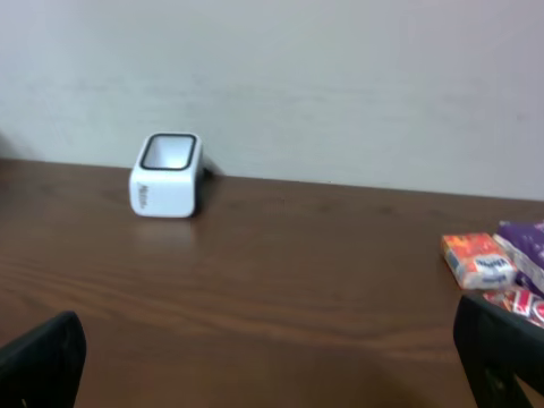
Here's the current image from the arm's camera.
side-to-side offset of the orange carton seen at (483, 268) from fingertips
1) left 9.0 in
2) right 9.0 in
2
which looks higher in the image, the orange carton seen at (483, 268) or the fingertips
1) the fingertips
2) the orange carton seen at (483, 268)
2
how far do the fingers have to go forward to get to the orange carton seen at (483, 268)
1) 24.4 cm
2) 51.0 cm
1
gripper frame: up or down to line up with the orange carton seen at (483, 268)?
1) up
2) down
2
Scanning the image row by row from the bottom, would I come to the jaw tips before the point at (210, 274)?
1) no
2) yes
2
